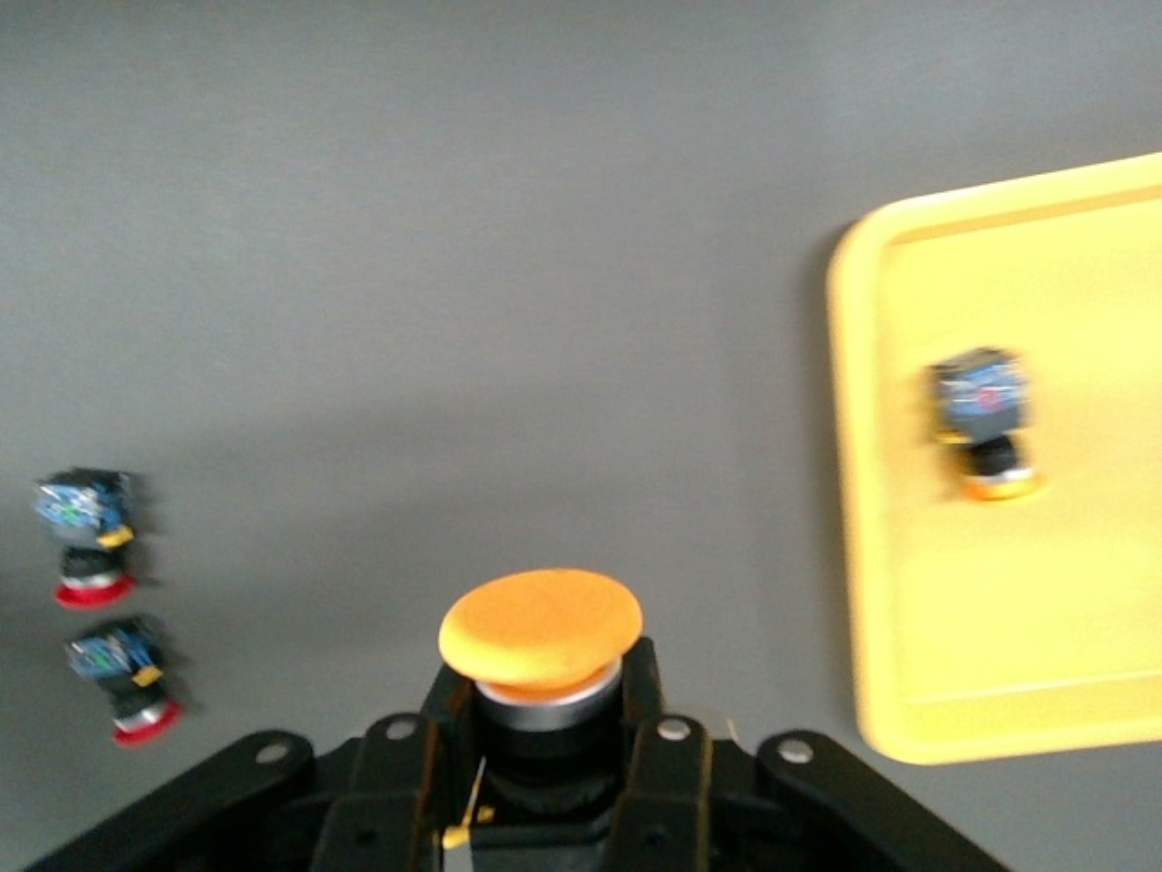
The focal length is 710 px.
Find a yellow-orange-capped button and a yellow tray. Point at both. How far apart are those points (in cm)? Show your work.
Yellow-orange-capped button: at (538, 631), depth: about 13.6 cm
Yellow tray: at (1006, 618), depth: about 42.2 cm
Offset in the image plane: about 27.3 cm
Depth offset = 42.2 - 13.6 = 28.6 cm
Total distance = sqrt(offset in the image plane^2 + depth offset^2) = sqrt(27.3^2 + 28.6^2) = 39.5 cm
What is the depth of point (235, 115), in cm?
35.3
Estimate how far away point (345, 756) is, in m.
0.118
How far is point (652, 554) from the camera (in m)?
0.421
